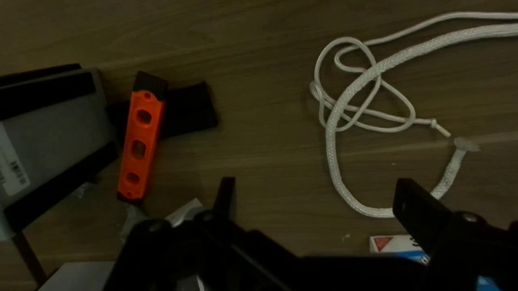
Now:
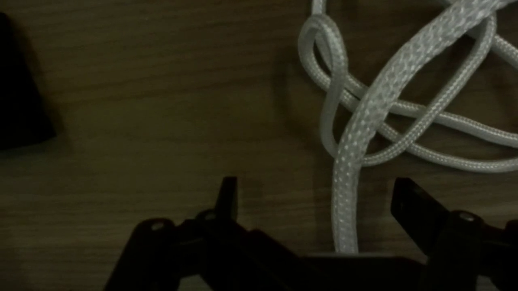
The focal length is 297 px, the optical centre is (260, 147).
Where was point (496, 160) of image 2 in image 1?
[392, 127]
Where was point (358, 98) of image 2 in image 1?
[333, 105]
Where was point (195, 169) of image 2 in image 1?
[271, 134]
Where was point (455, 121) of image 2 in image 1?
[372, 112]
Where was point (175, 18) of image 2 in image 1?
[264, 80]
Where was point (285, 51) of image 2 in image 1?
[305, 89]
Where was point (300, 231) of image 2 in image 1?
[314, 159]
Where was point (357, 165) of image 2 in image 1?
[334, 131]
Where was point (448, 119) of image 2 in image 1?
[369, 111]
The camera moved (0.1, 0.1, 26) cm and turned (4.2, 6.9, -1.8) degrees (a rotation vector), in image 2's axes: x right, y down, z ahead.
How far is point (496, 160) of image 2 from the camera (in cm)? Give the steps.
In image 1: (392, 127)
Lens distortion: small
Corrected for the turn = (392, 127) rotated by (-4.2, -6.9, 1.8) degrees = (351, 153)
Parallax in x = 351 - 496 = -145 px
Pixels from centre = 351 - 260 = 91 px
Depth = (focal length * move right - pixels from centre * move ahead) / parallax = (297 * 0.1 - 91 * 26) / (-145) = (29.7 - 2366) / (-145) = -2336.3 / (-145) = 16.1 cm
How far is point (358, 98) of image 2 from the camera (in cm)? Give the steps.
In image 1: (333, 105)
Lens distortion: small
Corrected for the turn = (333, 105) rotated by (-4.2, -6.9, 1.8) degrees = (296, 129)
Parallax in x = 296 - 358 = -62 px
Pixels from centre = 296 - 260 = 36 px
Depth = (focal length * move right - pixels from centre * move ahead) / parallax = (297 * 0.1 - 36 * 26) / (-62) = (29.7 - 936) / (-62) = -906.3 / (-62) = 14.6 cm
